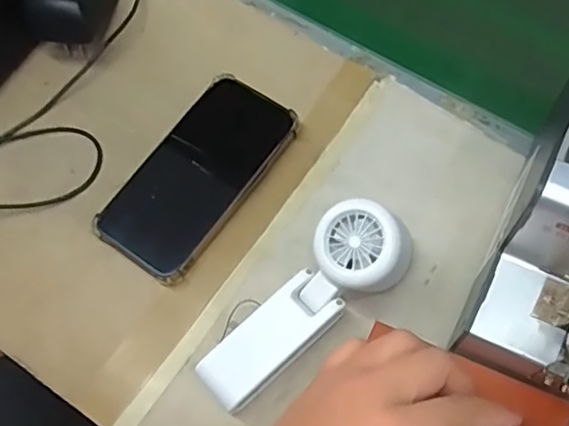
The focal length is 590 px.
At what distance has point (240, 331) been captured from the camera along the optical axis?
1.264ft

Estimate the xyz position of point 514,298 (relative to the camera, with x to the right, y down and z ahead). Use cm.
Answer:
(15.4, 5.7, 38.3)

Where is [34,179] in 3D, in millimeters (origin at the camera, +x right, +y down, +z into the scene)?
(-194, -24, 484)

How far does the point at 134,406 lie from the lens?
393 mm

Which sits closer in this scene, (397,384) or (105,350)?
(397,384)

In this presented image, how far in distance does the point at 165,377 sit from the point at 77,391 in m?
0.061

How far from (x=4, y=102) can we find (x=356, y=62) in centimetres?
29.6

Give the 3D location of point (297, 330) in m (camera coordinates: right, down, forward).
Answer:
(0.009, 0.077, 0.380)

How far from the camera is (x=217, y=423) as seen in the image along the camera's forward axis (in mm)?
381

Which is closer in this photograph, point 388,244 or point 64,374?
point 388,244

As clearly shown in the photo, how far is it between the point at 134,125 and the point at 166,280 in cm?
13.2

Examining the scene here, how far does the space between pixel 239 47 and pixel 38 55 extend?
0.176 meters

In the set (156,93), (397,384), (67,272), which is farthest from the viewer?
(156,93)

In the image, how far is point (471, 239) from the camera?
1.378 feet

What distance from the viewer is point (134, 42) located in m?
0.525

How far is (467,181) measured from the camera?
43.5 cm

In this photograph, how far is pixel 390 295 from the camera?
1.353ft

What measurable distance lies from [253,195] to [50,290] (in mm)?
163

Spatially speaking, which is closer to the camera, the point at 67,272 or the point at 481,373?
the point at 481,373

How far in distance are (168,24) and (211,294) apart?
0.240m

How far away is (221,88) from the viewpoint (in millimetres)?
492

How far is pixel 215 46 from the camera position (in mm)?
502

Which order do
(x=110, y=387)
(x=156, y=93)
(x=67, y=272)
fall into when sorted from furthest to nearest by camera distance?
(x=156, y=93)
(x=67, y=272)
(x=110, y=387)
